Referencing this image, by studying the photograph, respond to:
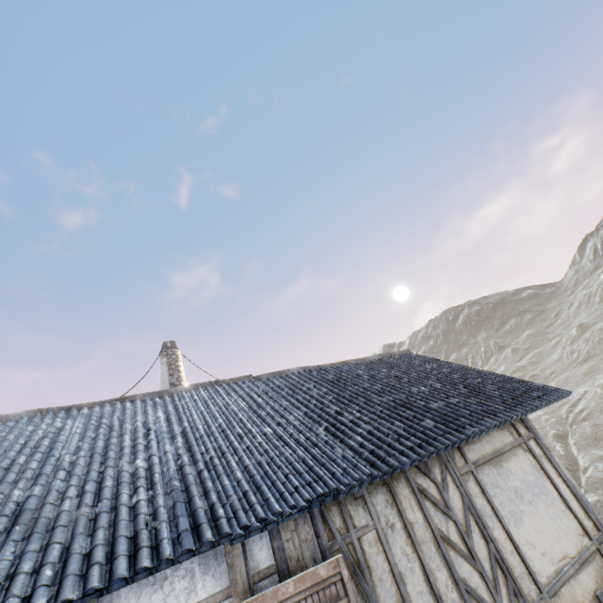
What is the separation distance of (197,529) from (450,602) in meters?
3.52

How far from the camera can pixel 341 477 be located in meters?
3.84

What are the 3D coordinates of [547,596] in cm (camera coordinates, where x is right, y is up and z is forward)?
(360, -432, 441)

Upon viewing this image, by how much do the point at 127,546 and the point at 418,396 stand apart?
5.73m

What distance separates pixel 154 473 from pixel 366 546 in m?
2.98

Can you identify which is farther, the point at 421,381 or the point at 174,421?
the point at 421,381

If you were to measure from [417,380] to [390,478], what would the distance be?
348 cm

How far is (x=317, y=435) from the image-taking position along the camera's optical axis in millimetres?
4949

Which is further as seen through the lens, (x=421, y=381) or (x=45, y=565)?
(x=421, y=381)

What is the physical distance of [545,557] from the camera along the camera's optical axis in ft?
15.8

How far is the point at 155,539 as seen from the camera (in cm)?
301

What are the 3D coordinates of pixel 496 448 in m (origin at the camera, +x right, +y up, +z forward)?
(3.76, -2.83, 5.82)

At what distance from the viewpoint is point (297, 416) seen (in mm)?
5594

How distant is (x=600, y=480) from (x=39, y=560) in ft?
115

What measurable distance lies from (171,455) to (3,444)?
277cm

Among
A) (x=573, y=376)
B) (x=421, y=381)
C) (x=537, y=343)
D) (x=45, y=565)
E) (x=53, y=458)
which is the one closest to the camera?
(x=45, y=565)

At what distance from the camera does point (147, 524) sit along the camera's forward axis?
3178mm

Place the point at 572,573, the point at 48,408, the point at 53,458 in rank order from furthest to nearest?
the point at 48,408 > the point at 572,573 > the point at 53,458

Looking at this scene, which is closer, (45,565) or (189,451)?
(45,565)

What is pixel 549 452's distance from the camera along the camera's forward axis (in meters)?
6.22

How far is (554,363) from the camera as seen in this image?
53688mm

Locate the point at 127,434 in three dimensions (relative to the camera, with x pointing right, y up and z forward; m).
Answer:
(-2.91, -2.23, 5.04)

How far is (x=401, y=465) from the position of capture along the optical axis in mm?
4211
